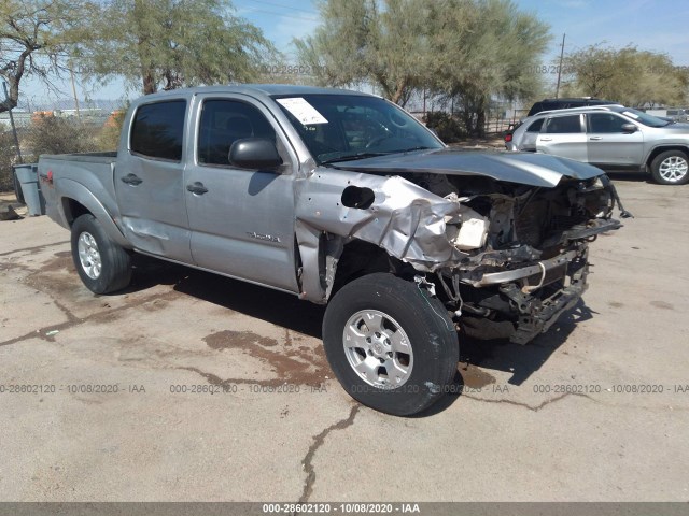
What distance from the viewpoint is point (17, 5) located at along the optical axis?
38.5 feet

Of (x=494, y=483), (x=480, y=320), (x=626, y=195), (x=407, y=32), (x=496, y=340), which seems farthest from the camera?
(x=407, y=32)

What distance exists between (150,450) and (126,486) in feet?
0.97

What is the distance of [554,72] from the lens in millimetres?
37031

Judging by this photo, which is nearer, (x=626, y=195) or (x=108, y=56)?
(x=626, y=195)

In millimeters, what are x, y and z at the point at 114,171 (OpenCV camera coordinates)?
(-2186, -824, 5133)

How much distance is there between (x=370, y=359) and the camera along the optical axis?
3420 millimetres

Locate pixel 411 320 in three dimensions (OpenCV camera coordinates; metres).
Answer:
(0.38, 0.36, 3.05)

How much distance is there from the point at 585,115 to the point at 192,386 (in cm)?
1209

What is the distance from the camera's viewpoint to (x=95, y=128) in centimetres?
1603

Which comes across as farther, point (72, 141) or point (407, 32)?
point (407, 32)

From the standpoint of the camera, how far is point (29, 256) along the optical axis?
754 centimetres

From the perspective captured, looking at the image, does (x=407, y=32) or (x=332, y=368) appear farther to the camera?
(x=407, y=32)

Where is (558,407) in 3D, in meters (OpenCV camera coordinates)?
(1.36, 0.96, 3.44)

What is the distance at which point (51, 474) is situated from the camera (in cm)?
292

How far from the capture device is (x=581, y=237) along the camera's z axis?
145 inches

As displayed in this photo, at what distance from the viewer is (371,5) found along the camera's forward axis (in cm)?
1956

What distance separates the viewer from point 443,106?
2712cm

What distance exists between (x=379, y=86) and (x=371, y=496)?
63.5 feet

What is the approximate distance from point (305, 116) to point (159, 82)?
13803 mm

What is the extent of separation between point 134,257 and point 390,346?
192 inches

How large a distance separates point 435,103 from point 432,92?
371 centimetres

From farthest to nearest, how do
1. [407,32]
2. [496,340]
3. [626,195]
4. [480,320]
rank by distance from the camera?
[407,32] → [626,195] → [496,340] → [480,320]
